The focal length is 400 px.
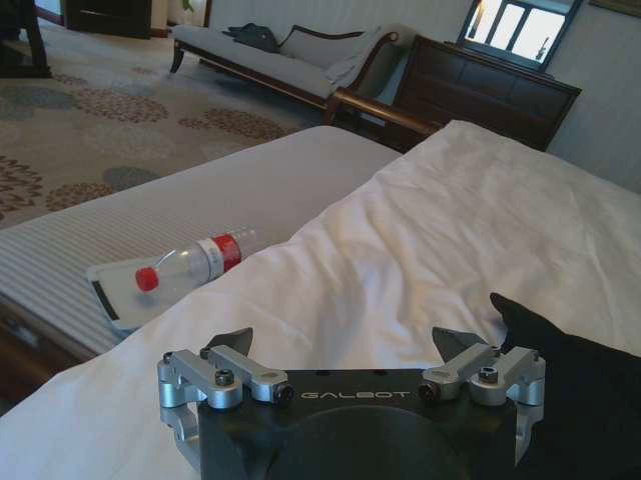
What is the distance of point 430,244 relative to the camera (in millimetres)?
554

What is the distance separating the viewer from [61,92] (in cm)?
231.1

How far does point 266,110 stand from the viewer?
3235 mm

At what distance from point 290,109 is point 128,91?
4.326 feet

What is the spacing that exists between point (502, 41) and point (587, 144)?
40.84 inches

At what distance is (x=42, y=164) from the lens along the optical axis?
1.608m

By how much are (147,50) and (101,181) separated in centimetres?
289.5

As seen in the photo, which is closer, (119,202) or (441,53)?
(119,202)

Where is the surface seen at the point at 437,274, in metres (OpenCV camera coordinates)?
(0.144, 0.036, 0.495)

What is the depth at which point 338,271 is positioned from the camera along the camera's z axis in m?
0.416

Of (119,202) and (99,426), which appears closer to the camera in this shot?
(99,426)

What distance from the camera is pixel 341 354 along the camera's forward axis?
35.2cm

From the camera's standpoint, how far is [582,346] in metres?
0.422

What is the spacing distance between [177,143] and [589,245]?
2020 millimetres

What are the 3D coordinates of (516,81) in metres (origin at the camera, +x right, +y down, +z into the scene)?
(1.327, -1.129, 2.684)

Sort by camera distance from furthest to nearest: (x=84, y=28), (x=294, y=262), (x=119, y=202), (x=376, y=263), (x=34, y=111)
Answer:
1. (x=84, y=28)
2. (x=34, y=111)
3. (x=119, y=202)
4. (x=376, y=263)
5. (x=294, y=262)

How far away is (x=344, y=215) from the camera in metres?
0.609

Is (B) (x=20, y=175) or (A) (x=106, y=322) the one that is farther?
(B) (x=20, y=175)

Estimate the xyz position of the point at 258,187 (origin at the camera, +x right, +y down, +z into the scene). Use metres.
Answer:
(-0.155, -0.144, 0.968)

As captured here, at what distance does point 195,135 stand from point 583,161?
2.918m

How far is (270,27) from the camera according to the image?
365.6 centimetres

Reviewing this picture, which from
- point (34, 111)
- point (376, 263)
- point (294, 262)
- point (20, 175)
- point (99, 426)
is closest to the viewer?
point (99, 426)

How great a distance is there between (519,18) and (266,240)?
3137 mm
